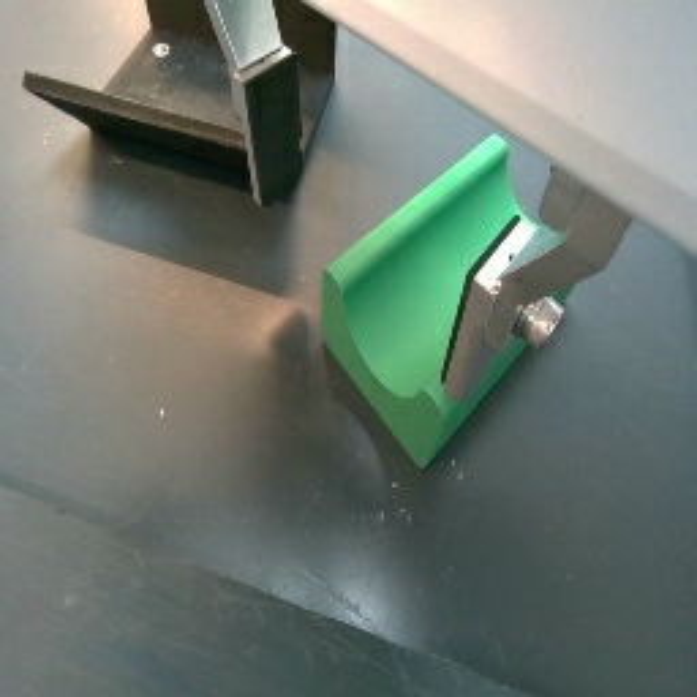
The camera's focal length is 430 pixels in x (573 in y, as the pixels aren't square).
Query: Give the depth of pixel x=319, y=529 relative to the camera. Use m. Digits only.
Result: 0.15
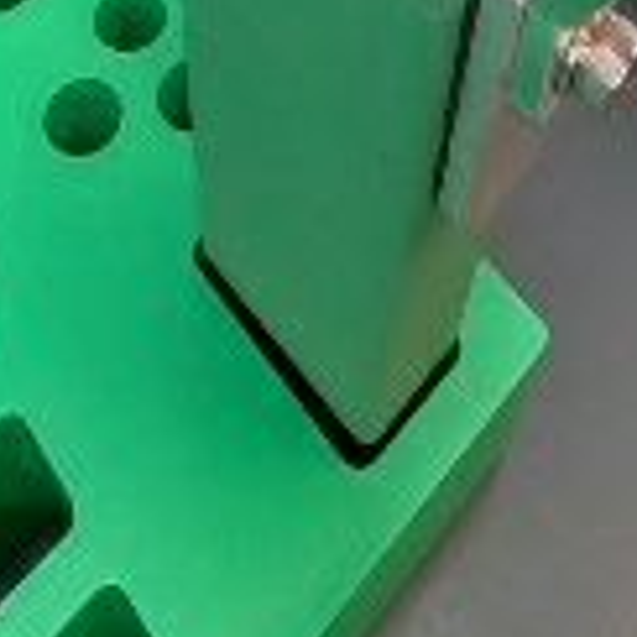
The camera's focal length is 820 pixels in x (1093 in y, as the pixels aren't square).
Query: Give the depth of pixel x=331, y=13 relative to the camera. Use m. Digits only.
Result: 0.12
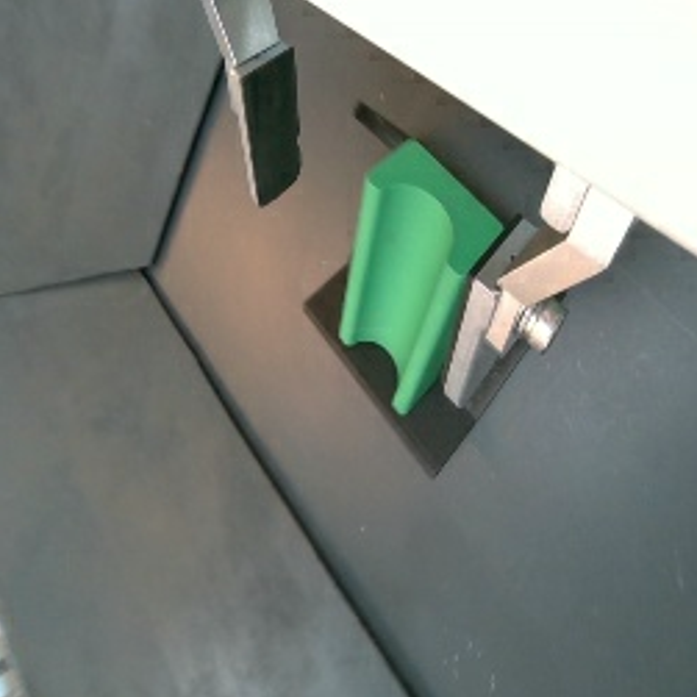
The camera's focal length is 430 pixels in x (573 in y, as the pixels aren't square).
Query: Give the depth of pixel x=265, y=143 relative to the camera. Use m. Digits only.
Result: 0.15
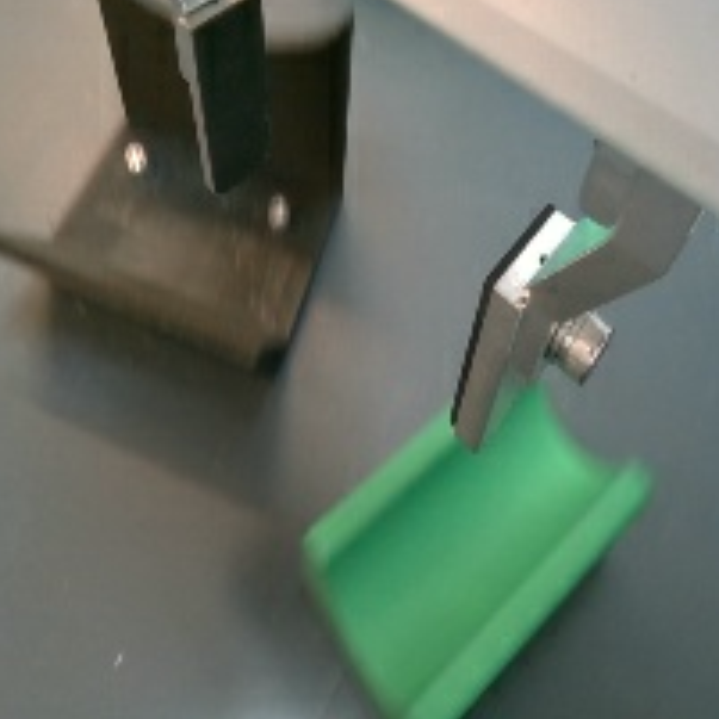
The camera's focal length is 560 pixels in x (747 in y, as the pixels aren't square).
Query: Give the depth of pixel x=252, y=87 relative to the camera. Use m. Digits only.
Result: 0.16
